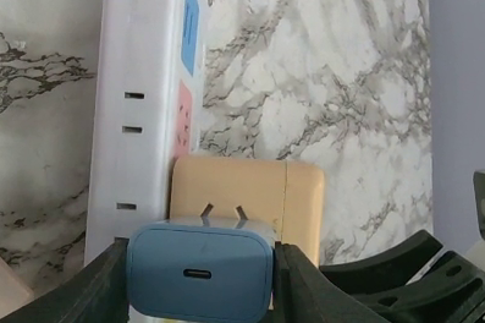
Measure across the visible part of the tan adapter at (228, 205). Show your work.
True span ≈ 5.6 cm
Edge pixels: (171, 200), (321, 214)
Apparent span = √((321 - 171)² + (214 - 200)²) = 151 px
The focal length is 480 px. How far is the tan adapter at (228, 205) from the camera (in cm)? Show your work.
Distance = focal length · true span / apparent span = 480 · 5.6 / 151 = 17.8 cm
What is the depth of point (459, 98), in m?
0.659
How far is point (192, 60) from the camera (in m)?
0.211
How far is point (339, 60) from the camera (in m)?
0.435
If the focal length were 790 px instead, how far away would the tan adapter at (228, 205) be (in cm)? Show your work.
Distance = focal length · true span / apparent span = 790 · 5.6 / 151 = 29.3 cm
